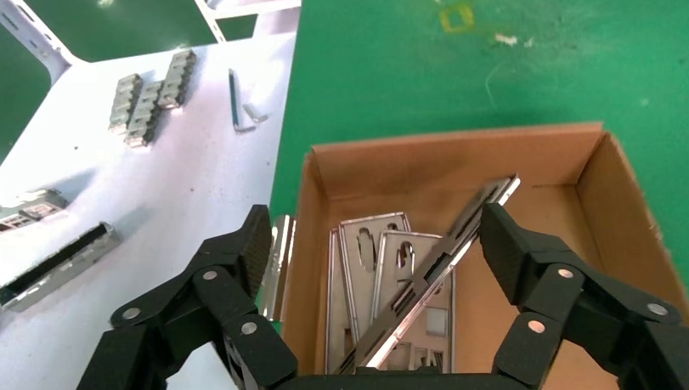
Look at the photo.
- depth of the tilted plate at [438, 272]
Roughly is fine.
- About 222 mm
- Which one is more in the foreground, pixel [466, 329] or pixel [115, 145]?
- Pixel [466, 329]
- Looking from the camera, how much further away is pixel [144, 140] than pixel [396, 261]? Roughly is fine.
- About 267 mm
- From where the camera stands, is pixel [23, 356] or pixel [576, 347] closer?
- Pixel [576, 347]
- How far from the camera would you say pixel [424, 297] is? Roughly is fine.
- About 213 mm
- Please give distance of pixel [576, 347] from the tilted plate at [438, 272]. Roughly is fine.
- About 83 mm
- So how far is pixel [424, 297] from pixel [115, 145]? Roughly is fine.
- About 506 mm
